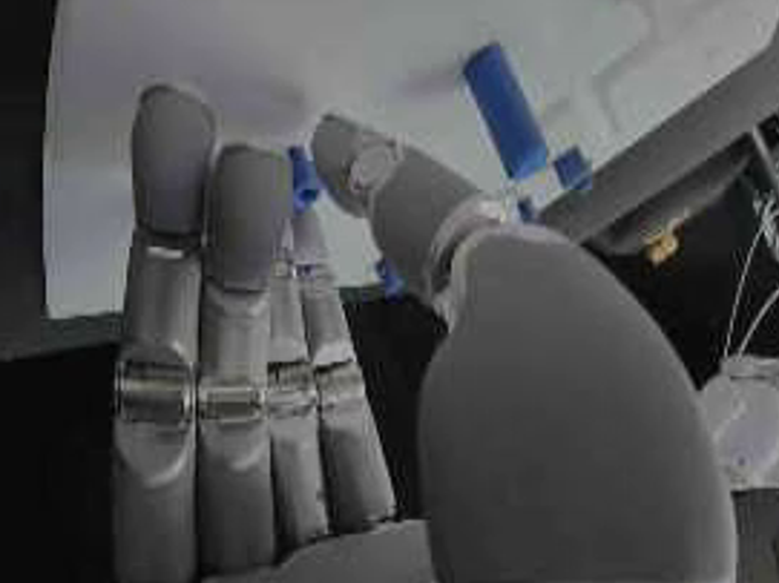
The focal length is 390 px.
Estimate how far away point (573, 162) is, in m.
0.25
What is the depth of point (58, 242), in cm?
12.0
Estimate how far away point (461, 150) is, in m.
0.21
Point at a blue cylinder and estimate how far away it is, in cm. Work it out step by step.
Position in the image: (501, 101)
Edges: (480, 52), (533, 173)
Span in pixels = √((533 - 480)² + (173 - 52)²) = 132 px
True span ≈ 4.6 cm
Depth = focal length · true span / span in pixels = 390 · 4.6 / 132 = 13.6 cm
